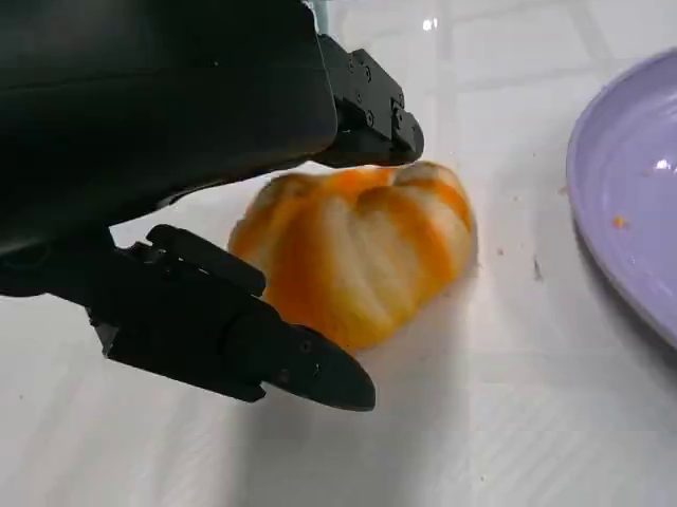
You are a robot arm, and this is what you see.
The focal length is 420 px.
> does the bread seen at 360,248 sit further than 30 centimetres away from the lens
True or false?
False
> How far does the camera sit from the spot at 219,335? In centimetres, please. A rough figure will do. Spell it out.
Nine centimetres
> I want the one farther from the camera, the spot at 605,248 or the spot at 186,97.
The spot at 605,248
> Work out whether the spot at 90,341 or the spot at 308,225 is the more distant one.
The spot at 90,341
